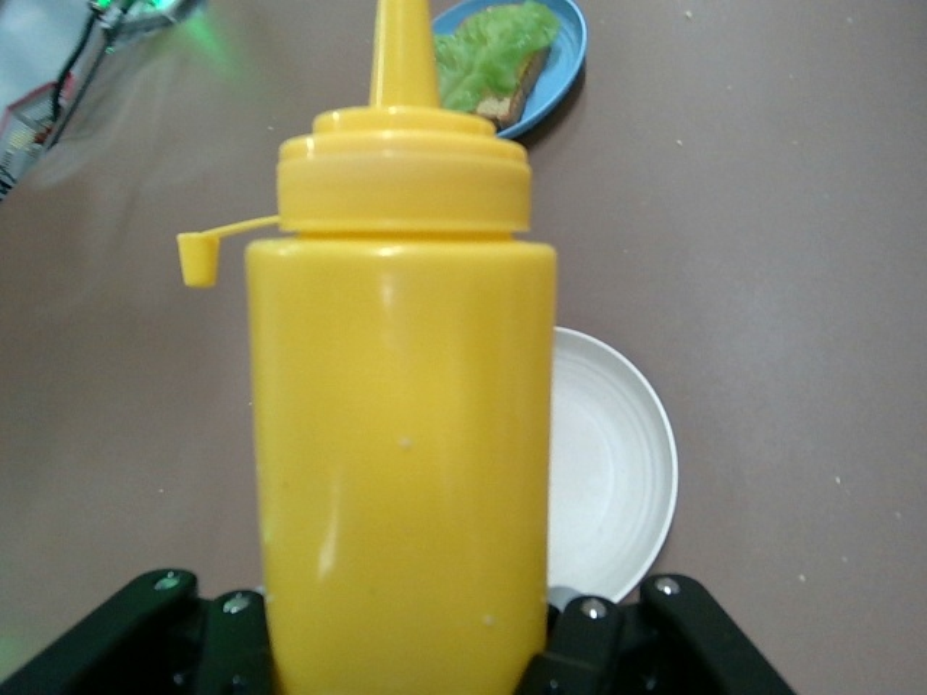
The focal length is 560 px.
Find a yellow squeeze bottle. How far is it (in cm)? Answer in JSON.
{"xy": [400, 304], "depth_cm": 7.5}
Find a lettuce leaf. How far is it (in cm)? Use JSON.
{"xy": [481, 58], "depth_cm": 50.0}
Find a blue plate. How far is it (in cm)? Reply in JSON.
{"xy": [568, 51], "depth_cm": 48.7}
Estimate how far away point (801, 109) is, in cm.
40.9
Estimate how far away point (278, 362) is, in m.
0.079
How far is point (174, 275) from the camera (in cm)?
60.3
